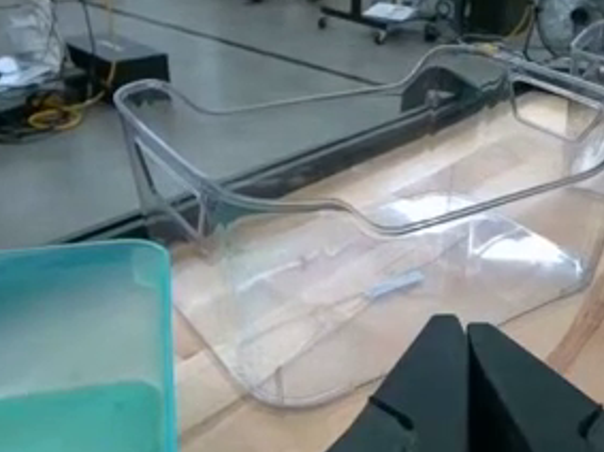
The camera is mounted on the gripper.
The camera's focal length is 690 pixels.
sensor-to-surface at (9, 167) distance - 238.8 cm
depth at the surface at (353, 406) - 32.1 cm
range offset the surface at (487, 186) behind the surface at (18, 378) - 20.0 cm
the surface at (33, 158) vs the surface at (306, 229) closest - the surface at (306, 229)
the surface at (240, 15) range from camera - 372.6 cm
